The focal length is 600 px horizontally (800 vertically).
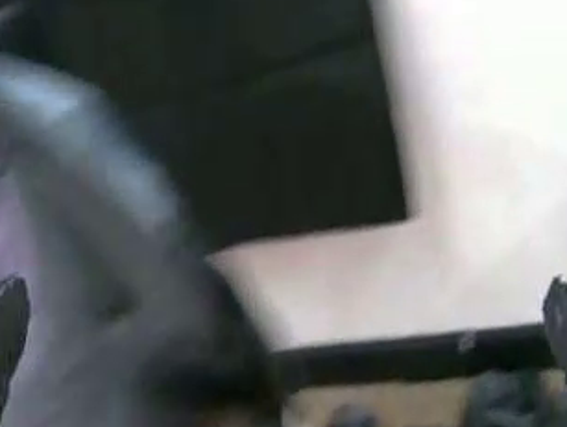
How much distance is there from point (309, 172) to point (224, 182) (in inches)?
2.96

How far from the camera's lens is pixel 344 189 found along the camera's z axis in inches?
19.30

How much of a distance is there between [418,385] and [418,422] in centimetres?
3.4

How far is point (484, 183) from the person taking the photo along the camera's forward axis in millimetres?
507

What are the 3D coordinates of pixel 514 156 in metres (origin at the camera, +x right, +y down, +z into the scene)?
(0.175, -0.032, 0.488)

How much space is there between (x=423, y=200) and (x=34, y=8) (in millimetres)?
340

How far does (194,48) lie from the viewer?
0.454 meters

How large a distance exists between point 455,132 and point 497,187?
56mm

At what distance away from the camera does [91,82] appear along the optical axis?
48.7 cm

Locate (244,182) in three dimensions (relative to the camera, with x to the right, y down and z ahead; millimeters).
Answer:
(-35, -20, 511)

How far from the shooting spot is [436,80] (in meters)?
0.464

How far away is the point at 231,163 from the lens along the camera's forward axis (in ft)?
1.655

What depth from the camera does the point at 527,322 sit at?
59.1cm

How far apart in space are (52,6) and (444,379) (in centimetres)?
46.7

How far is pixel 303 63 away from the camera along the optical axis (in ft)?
1.456

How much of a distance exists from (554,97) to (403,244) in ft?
0.528

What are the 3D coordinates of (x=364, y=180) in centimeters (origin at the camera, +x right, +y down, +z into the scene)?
(6.1, -1.9, 48.1)

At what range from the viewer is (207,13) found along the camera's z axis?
436 millimetres
